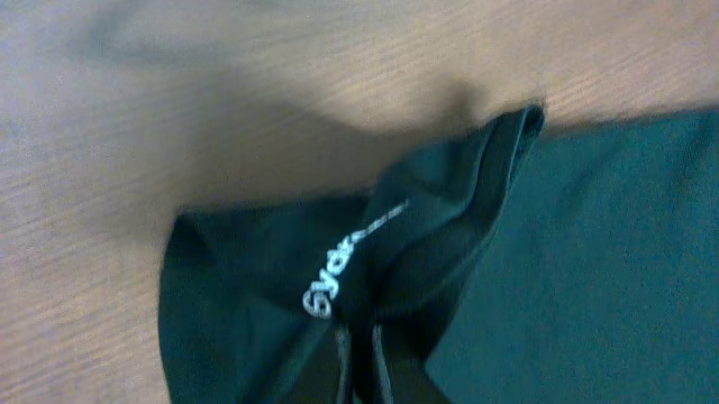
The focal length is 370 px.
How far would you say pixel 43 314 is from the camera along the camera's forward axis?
16.9 cm

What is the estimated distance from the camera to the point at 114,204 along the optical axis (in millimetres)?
181

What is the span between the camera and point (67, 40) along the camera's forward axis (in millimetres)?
190

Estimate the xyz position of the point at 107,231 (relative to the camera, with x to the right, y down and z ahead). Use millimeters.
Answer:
(-126, 15, 178)

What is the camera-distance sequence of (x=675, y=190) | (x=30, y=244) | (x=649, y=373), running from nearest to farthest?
(x=30, y=244) → (x=649, y=373) → (x=675, y=190)

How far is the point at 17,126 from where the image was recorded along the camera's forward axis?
181 millimetres

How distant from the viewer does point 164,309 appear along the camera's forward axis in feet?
0.571

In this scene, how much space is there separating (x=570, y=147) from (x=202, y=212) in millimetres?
210

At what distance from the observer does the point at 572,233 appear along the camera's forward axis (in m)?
0.206

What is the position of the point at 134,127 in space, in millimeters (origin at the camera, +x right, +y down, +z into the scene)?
(-118, -39, 188)

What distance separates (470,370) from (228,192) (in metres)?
0.155

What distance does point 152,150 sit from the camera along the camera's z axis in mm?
187

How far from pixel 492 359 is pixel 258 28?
0.220 meters

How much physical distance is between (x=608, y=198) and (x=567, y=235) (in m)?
0.036

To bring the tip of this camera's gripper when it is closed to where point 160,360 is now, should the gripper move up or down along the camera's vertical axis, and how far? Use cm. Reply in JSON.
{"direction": "down", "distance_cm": 4.2}

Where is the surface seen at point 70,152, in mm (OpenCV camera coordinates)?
(-147, -25, 182)

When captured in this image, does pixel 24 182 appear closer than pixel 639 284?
Yes

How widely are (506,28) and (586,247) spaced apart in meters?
0.140

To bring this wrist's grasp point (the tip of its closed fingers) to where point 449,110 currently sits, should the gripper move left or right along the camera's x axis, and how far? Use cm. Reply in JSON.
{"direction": "right", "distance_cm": 5.2}

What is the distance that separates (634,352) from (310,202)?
196 millimetres

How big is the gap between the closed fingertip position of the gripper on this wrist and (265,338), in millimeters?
94

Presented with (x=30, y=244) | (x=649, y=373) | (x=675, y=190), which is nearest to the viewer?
(x=30, y=244)

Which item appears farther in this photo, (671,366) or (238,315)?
(671,366)

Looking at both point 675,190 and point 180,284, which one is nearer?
point 180,284

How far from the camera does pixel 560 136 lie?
21.6cm

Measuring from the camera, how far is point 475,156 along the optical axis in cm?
17.5

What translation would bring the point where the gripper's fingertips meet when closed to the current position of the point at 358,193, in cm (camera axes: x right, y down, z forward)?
(-0.1, -3.8, 10.1)
